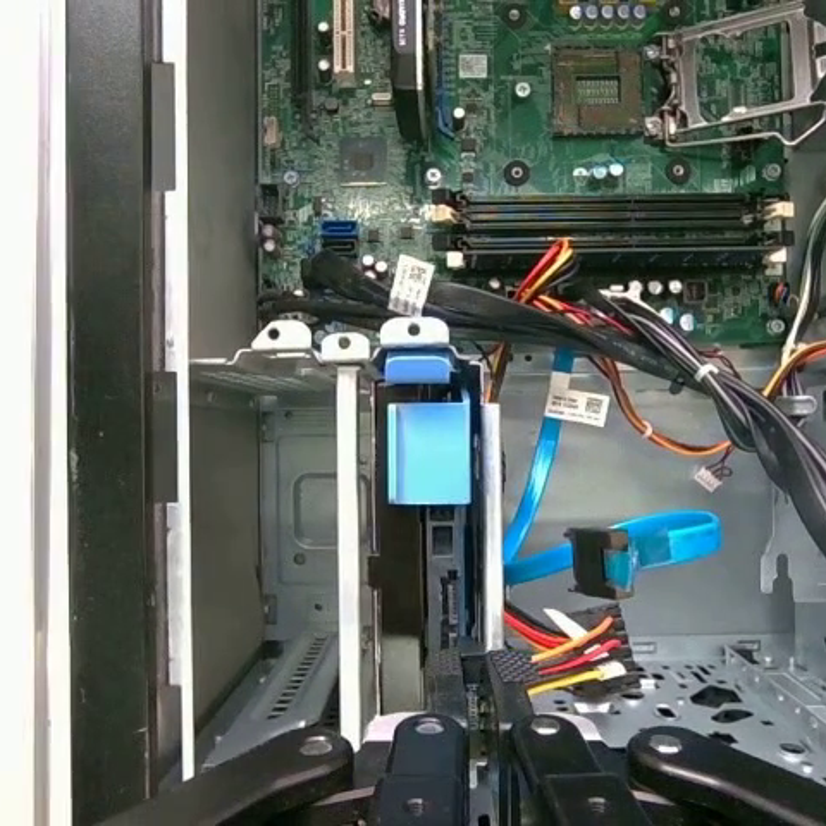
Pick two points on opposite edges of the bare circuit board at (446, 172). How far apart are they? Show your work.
Real span: about 24.3 cm
Endpoints: (260, 172), (785, 172)
Apparent span = 785 - 260 = 525 px
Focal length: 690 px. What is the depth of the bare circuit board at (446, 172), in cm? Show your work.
Depth = focal length * real span / apparent span = 690 * 24.3 / 525 = 31.9 cm
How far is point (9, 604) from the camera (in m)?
0.336
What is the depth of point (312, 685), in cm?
25.1
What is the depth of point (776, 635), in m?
0.327
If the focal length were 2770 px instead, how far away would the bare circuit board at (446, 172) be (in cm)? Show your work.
Depth = focal length * real span / apparent span = 2770 * 24.3 / 525 = 128.2 cm
